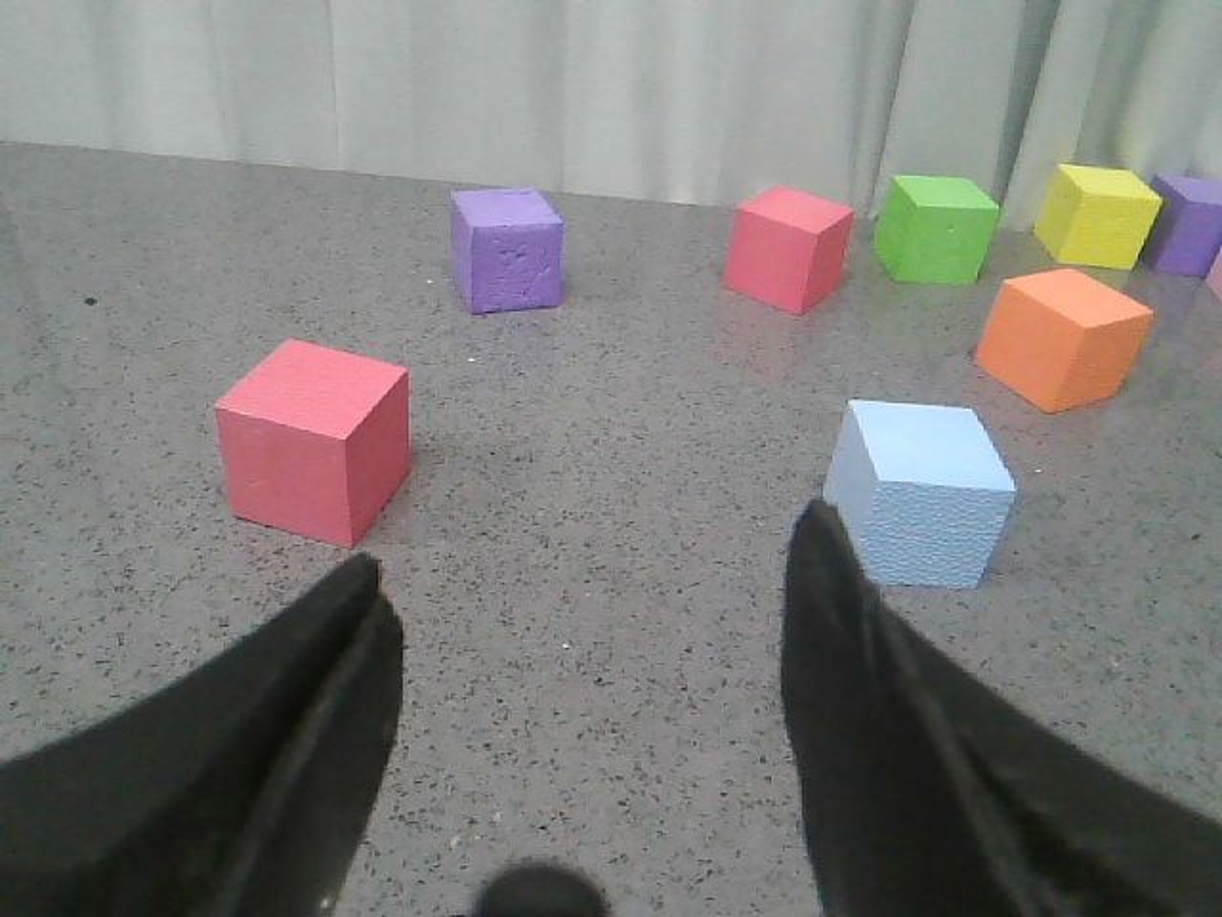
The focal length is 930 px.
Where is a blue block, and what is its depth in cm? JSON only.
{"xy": [919, 486], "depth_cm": 39.5}
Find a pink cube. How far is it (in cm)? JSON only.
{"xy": [312, 425], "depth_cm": 38.7}
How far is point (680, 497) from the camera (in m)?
0.464
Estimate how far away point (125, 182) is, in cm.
72.1
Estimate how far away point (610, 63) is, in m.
0.728
